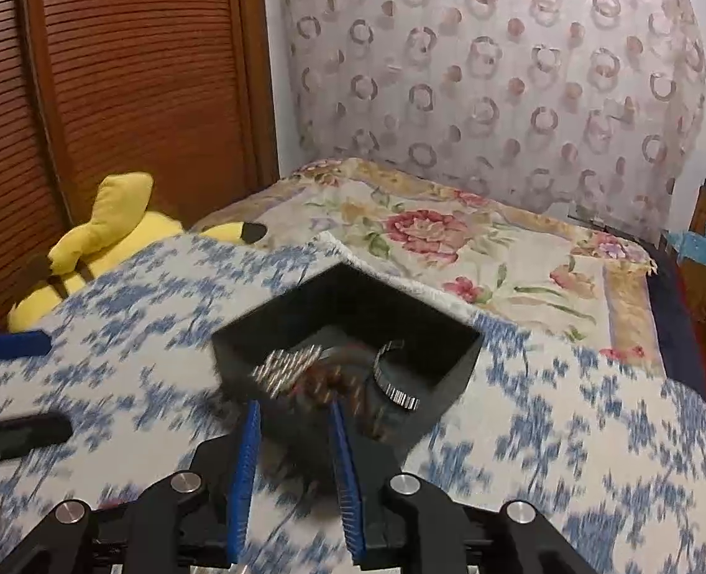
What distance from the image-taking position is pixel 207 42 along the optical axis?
3.102ft

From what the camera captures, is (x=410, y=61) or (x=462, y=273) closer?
(x=462, y=273)

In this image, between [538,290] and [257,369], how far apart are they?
81.7cm

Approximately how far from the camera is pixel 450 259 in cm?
97.8

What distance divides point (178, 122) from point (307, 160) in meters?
1.40

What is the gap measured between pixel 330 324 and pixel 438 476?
0.16 metres

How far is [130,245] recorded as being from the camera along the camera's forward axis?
0.60m

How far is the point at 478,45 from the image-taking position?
155.5 centimetres

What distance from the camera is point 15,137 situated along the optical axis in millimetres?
539

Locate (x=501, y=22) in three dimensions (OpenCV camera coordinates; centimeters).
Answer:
(77.9, -129.1, 144.1)

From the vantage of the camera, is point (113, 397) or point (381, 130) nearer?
point (113, 397)

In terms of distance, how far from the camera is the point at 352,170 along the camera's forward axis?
1364 millimetres

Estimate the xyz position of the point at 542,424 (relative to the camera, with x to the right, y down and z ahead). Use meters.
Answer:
(0.142, 0.095, 0.243)

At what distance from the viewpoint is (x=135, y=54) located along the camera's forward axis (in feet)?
2.40

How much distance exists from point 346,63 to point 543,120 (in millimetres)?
1080

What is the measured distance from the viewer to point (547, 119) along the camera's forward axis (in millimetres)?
1612

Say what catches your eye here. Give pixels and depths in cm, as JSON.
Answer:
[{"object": "slatted wooden wardrobe", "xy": [18, 84], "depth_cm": 49.7}]

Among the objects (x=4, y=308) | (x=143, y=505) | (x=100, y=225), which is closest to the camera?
(x=143, y=505)
